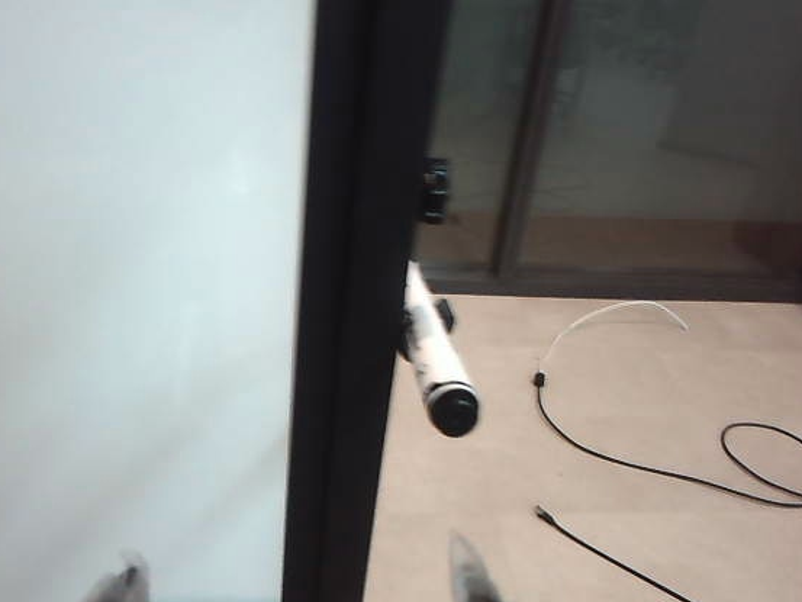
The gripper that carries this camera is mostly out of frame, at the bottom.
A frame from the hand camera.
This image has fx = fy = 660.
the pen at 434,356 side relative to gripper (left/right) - Right
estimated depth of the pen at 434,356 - 0.209 metres
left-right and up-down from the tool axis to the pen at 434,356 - Right: 0.030 metres, down: 0.037 metres
